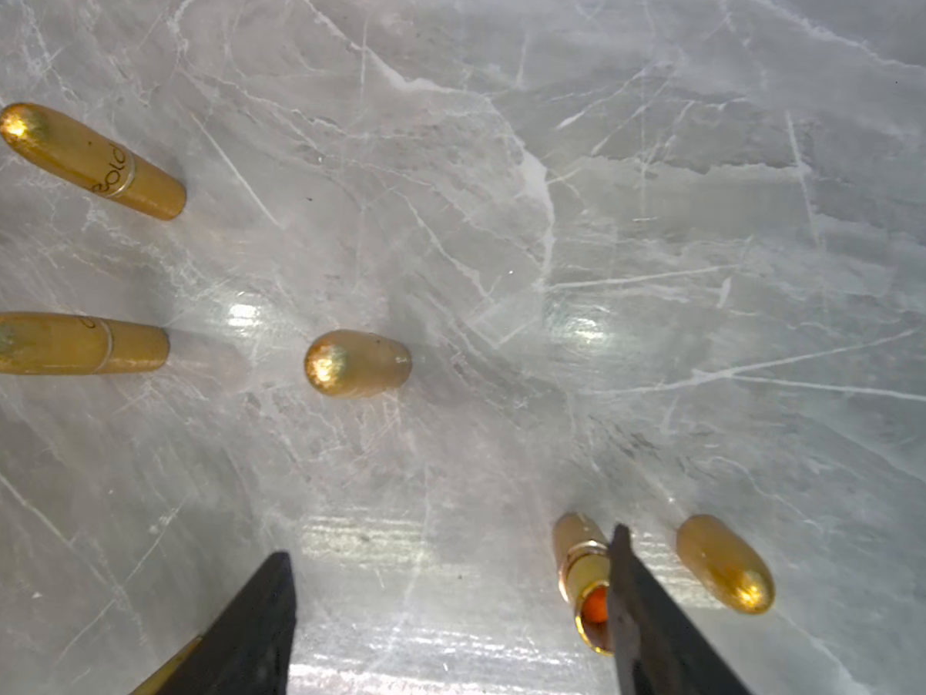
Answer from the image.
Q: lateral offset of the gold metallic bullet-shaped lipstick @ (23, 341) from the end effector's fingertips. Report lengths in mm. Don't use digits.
one hundred twenty-nine millimetres to the left
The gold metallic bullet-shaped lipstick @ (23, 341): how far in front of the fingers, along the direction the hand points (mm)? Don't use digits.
sixty-eight millimetres
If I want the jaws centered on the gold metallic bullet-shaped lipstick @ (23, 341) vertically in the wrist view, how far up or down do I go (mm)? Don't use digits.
four millimetres up
